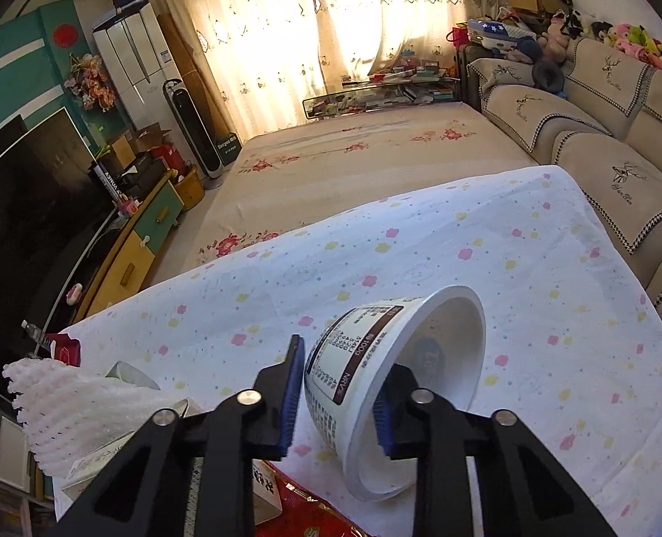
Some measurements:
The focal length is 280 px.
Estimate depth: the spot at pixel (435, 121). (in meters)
Estimated at 1.532 m.
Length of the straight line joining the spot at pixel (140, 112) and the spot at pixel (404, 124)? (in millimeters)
roughly 1940 mm
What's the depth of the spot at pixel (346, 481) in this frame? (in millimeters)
Its depth is about 65 mm.
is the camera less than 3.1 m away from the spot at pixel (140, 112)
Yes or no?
yes
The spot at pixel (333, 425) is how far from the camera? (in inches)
Estimated at 2.8 in.
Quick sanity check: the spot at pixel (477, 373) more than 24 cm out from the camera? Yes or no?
no
